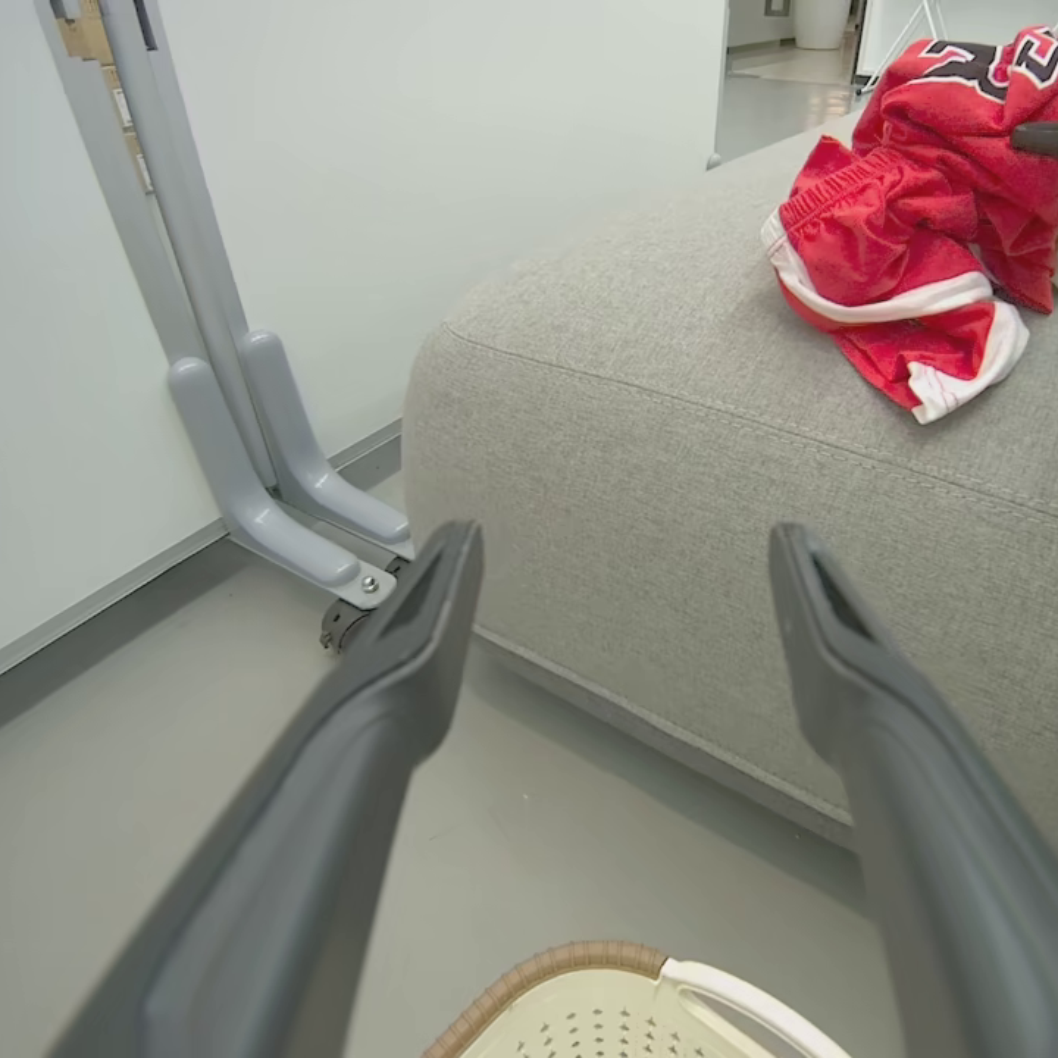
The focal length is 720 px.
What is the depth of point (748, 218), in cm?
49.9
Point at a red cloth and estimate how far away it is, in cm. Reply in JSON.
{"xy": [920, 200], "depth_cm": 33.4}
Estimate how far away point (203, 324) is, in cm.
61.9
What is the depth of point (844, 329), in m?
0.36
